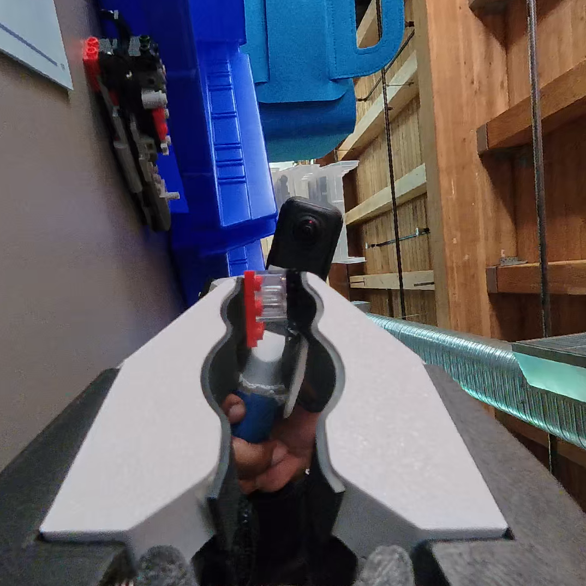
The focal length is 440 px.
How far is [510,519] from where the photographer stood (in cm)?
6.4

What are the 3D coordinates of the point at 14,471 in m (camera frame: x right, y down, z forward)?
(-0.046, 0.030, 0.068)

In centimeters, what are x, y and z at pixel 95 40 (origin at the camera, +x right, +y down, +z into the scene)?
(-9.4, -11.7, 21.4)

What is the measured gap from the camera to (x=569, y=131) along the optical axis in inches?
135.16

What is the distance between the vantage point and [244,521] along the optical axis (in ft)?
0.819

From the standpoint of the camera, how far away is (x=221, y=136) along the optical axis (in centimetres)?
44.7

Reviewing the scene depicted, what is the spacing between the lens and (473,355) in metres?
3.173

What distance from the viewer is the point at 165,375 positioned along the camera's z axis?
0.296 feet

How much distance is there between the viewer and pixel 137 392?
0.085 meters

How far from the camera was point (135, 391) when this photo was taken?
86 millimetres

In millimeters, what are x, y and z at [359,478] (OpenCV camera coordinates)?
(10, 30, 69)

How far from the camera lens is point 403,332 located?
14.482 feet

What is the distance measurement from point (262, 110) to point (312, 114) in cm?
7.2
